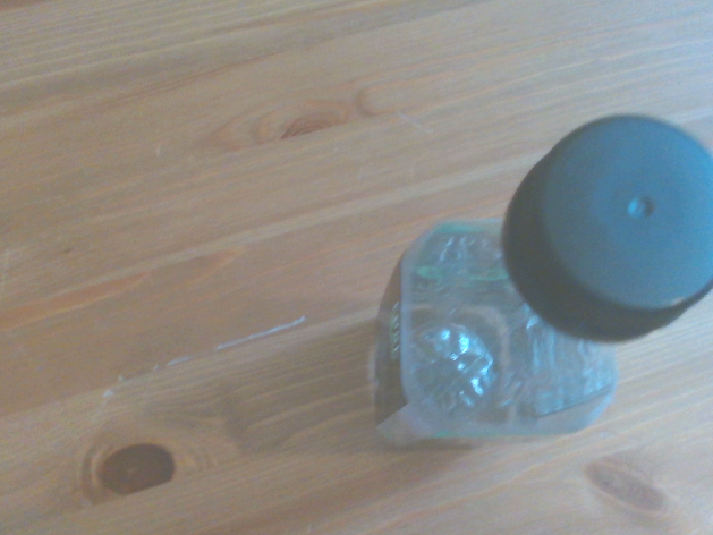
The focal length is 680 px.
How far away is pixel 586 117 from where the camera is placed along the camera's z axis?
359 mm

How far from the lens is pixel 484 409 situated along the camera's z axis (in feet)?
0.632

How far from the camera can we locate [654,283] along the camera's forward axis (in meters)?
0.139

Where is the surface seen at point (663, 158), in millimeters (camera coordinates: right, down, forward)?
(63, -23, 144)

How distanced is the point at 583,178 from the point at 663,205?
0.66 inches

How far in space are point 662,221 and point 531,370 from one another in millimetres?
63

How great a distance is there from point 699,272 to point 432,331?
7.5cm

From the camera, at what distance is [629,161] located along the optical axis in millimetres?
144

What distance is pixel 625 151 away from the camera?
0.474ft

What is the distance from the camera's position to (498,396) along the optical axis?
192mm

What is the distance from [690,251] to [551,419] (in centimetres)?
7.2

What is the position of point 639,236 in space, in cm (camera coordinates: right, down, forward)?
(5.7, -0.6, 14.1)

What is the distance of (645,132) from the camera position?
5.72 inches

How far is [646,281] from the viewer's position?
0.139m

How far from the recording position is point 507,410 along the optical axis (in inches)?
7.58

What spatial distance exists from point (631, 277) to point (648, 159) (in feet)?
0.083

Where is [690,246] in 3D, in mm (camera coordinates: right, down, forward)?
(67, -4, 140)
